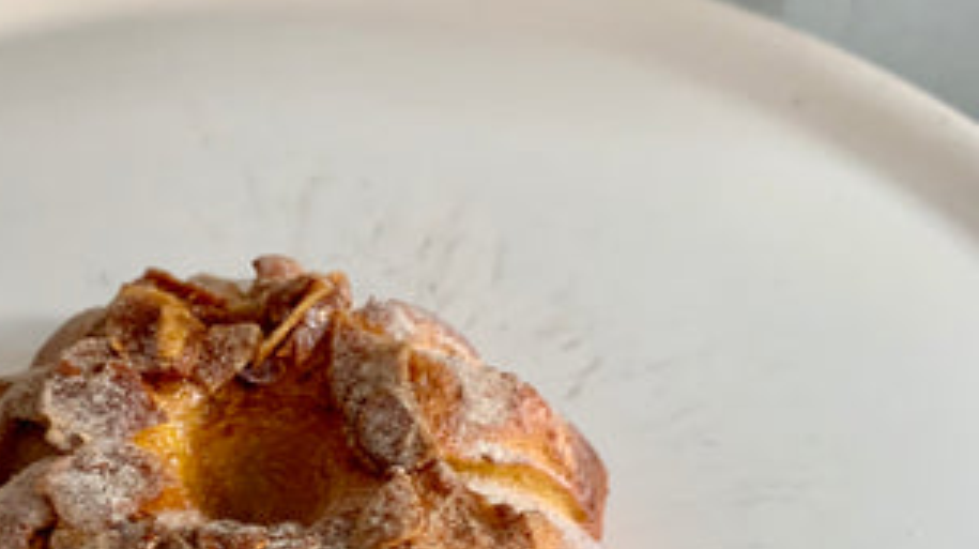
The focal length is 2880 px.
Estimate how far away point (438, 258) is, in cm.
40.5
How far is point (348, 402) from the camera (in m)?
0.341
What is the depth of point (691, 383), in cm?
38.9
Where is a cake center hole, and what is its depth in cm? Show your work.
Location: (268, 457)
Endpoints: (187, 467), (348, 454)
Apparent span = √((348 - 187)² + (467 - 454)²) = 162 px
Real span ≈ 2.0 cm
Depth = focal length × real span / apparent span = 2880 × 2.0 / 162 = 35.6 cm
